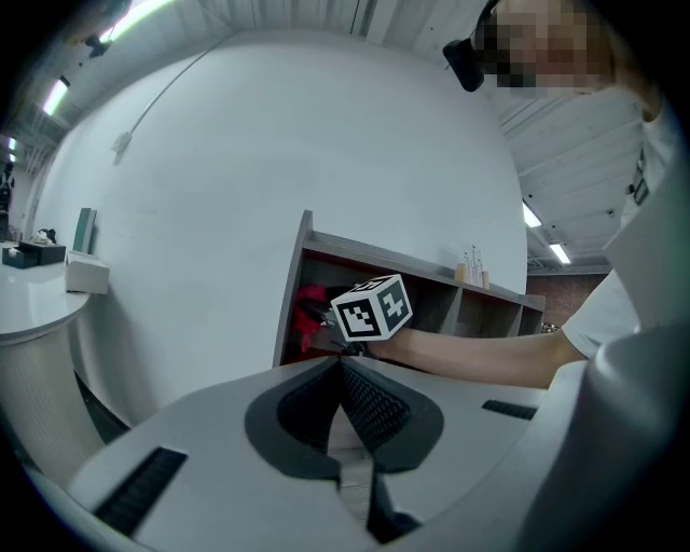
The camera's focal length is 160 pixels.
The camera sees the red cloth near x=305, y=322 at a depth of 12.3 inches.
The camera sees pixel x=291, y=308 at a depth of 10.1 inches.
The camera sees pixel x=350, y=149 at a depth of 15.6 inches.
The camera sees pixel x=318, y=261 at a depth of 14.3 inches.
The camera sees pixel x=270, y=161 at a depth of 14.0 inches.
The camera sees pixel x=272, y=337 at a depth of 13.5 inches.
